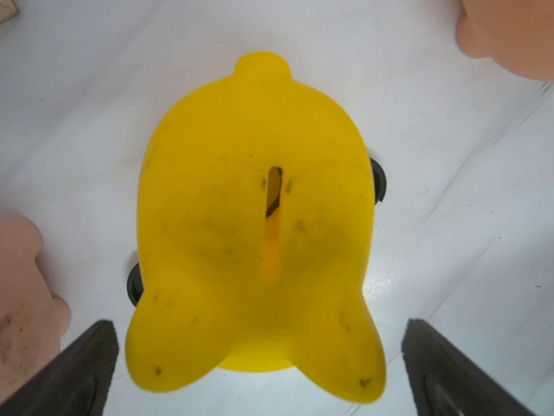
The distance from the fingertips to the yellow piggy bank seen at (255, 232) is 0.034 metres.
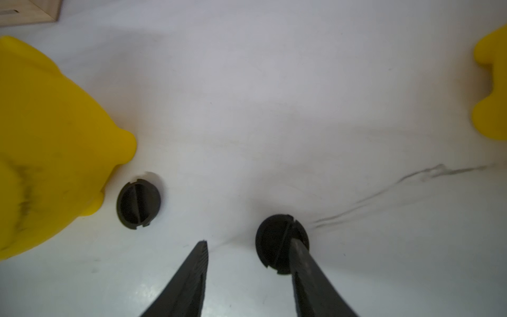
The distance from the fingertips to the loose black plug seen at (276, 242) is 0.032 metres.
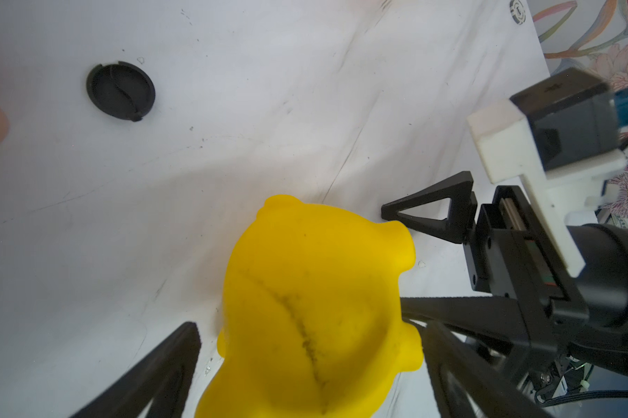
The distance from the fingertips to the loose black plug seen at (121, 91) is 0.181 metres.
